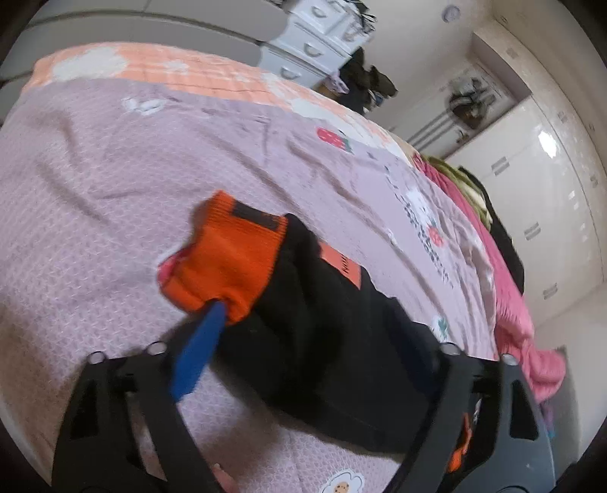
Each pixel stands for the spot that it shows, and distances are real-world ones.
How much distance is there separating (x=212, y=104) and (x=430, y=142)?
10.408 feet

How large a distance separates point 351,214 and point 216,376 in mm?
191

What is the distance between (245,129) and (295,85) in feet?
0.916

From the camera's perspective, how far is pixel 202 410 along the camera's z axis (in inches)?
2.94

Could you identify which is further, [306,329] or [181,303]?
[306,329]

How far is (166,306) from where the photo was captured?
8.9cm

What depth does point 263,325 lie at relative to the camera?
0.355 ft

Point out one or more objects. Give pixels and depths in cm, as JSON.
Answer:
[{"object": "orange cuff", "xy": [231, 254], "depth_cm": 10.8}]

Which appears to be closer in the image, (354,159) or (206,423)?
(206,423)

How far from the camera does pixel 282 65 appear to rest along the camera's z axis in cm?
96.0

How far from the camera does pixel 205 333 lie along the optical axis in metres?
0.079

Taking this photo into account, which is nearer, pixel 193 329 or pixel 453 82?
pixel 193 329

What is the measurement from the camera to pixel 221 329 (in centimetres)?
9.2

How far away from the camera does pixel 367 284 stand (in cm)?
17.6

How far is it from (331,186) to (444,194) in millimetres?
507

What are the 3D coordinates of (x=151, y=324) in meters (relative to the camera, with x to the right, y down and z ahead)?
(-0.065, 0.036, 0.080)

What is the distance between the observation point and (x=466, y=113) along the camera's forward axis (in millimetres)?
2053

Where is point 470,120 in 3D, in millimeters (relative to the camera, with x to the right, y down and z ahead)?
(2067, -1490, 2040)
